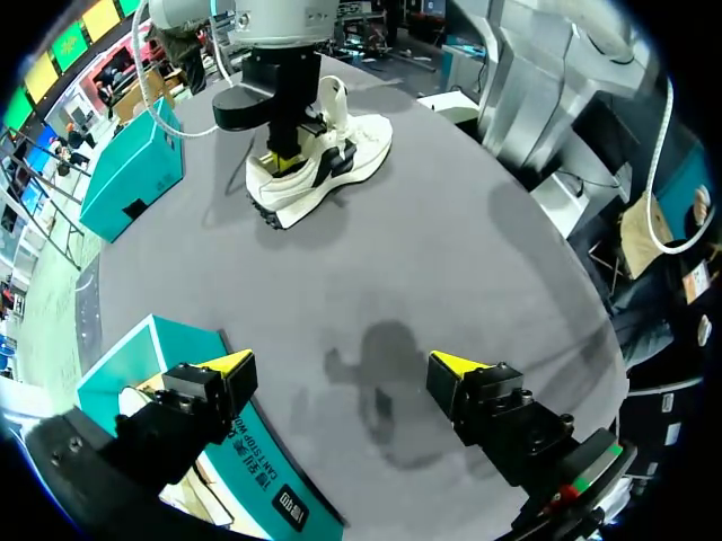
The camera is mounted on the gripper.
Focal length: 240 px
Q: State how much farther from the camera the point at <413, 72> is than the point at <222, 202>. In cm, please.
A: 149.7 cm
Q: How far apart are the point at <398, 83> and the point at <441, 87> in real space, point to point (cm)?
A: 44.5 cm
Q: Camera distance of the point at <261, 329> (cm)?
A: 31.3 cm
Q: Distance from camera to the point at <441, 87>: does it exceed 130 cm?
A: Yes
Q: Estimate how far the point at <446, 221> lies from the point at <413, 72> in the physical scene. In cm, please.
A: 264.5 cm
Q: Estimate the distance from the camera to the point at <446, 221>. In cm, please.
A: 35.7 cm
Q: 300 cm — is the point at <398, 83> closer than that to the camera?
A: Yes
